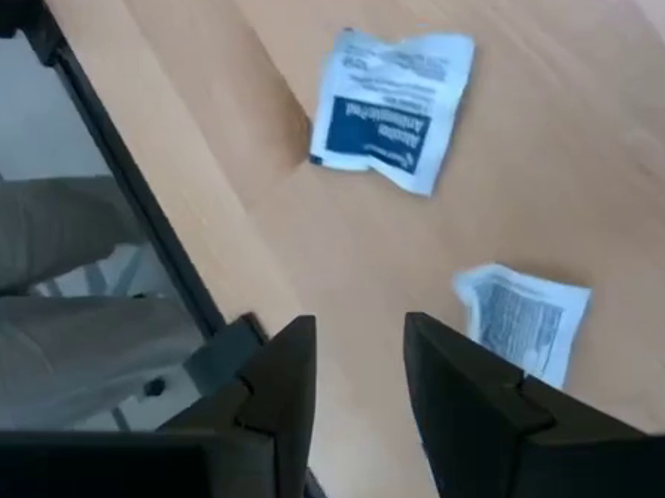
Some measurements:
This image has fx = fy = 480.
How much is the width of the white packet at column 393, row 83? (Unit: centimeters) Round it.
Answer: About 5cm, judging by the image.
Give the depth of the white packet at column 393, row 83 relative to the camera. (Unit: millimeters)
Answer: I'd say 152mm.
